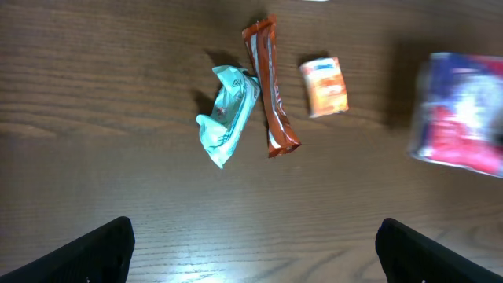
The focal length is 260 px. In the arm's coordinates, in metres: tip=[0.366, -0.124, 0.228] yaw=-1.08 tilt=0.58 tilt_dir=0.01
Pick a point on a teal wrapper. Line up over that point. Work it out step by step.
Teal wrapper: at (222, 125)
Going straight down, the gripper lands at: (197, 177)
Gap right in the picture ≈ 0.022 m
Gap up in the picture ≈ 0.062 m
Picture right, in the arm's axes = (cos(yaw), sin(yaw)) = (cos(-1.08), sin(-1.08)) = (0.471, -0.882)
Picture up, in the arm's axes = (-sin(yaw), cos(yaw)) = (0.882, 0.471)
Move = gap right · picture right + gap up · picture up = 0.022 · (0.471, -0.882) + 0.062 · (0.882, 0.471) = (0.065, 0.010) m
New position = tip + move = (0.366, -0.124) + (0.065, 0.010) = (0.431, -0.114) m
Distance to move = √(0.065² + 0.010²) = 0.066 m
Lined up to begin with (within 0.02 m)? 0.066 ≥ 0.02, so no
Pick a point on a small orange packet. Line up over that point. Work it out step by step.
Small orange packet: at (320, 70)
Going straight down, the gripper lands at: (197, 177)
Gap right in the picture ≈ 0.152 m
Gap up in the picture ≈ 0.142 m
Picture right, in the arm's axes = (cos(yaw), sin(yaw)) = (cos(-1.08), sin(-1.08)) = (0.471, -0.882)
Picture up, in the arm's axes = (-sin(yaw), cos(yaw)) = (0.882, 0.471)
Move = gap right · picture right + gap up · picture up = 0.152 · (0.471, -0.882) + 0.142 · (0.882, 0.471) = (0.197, -0.067) m
New position = tip + move = (0.366, -0.124) + (0.197, -0.067) = (0.563, -0.191) m
Distance to move = √(0.197² + (-0.067)²) = 0.208 m
Lined up to begin with (within 0.02 m)? 0.208 ≥ 0.02, so no
